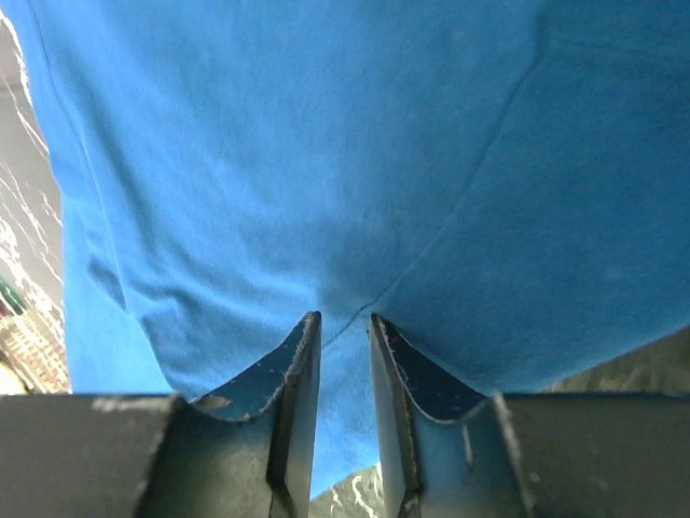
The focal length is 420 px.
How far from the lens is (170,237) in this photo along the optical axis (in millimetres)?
187

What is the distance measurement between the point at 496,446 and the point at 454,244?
8.8 cm

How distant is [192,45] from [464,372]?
0.140 metres

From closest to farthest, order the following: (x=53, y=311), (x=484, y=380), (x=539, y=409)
(x=539, y=409)
(x=484, y=380)
(x=53, y=311)

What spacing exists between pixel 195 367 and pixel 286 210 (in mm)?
122

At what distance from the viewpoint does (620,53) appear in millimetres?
88

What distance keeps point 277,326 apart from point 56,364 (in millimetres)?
388

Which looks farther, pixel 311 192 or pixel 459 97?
pixel 311 192

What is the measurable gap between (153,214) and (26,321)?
1.120ft

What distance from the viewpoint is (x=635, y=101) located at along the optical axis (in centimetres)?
9.0

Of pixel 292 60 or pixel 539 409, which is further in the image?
pixel 292 60

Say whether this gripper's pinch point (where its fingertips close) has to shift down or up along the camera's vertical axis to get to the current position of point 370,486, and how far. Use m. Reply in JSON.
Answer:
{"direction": "down", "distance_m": 0.097}

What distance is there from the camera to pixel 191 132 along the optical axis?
0.154m

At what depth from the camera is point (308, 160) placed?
13.3 cm

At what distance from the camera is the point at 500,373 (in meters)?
0.132

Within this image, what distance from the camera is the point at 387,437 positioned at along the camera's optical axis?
10.6 centimetres

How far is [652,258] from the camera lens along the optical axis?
0.100m

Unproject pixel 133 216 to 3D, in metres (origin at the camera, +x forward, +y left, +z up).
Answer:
(0.194, 0.100, 0.022)

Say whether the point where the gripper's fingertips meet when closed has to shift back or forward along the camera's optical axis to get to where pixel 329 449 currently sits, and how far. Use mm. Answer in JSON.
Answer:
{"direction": "forward", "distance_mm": 50}

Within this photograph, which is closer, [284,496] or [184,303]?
[284,496]

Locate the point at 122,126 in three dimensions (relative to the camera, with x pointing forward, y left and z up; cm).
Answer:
(17.3, 9.4, 5.7)

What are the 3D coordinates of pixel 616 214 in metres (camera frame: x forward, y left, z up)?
(0.101, -0.064, 0.012)

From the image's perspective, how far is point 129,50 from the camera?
0.503ft

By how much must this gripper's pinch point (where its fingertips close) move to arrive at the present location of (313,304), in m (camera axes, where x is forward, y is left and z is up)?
(0.010, 0.012, 0.004)

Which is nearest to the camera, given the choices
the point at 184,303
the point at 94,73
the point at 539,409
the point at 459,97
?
the point at 539,409

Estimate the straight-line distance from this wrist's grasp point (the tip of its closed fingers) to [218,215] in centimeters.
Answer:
6.4

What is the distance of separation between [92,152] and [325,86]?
0.129 m
